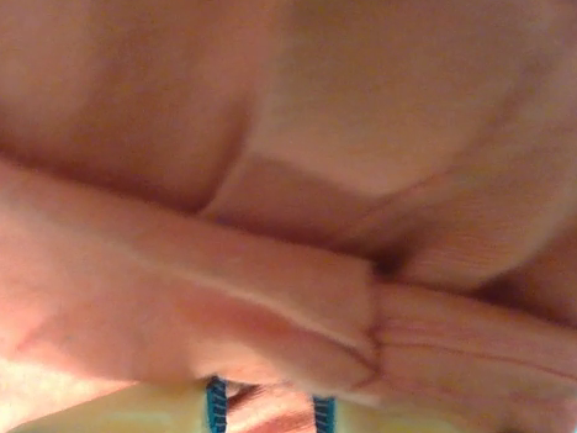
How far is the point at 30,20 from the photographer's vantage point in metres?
0.07

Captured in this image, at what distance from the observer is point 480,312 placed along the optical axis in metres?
0.07

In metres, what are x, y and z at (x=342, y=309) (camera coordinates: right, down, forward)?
(0.008, 0.013, 0.071)

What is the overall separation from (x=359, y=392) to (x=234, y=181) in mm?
36

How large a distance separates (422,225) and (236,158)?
0.03 metres

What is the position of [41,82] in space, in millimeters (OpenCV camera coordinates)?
(-37, -20, 70)

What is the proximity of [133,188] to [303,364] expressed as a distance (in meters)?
0.04

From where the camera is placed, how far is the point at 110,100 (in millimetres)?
70

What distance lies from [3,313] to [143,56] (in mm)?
62

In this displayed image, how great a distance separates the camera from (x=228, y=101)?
68mm

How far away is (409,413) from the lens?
0.236 ft

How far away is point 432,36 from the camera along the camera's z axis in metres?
0.06

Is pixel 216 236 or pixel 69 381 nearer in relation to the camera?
pixel 216 236

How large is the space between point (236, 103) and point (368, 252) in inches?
1.17

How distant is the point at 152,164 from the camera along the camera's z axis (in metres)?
0.07

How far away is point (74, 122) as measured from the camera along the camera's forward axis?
7.2 cm

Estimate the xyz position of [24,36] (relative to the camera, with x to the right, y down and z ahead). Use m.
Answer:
(-0.037, -0.025, 0.066)

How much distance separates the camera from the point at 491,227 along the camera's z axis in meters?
0.07

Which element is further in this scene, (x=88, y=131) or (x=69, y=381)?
(x=69, y=381)
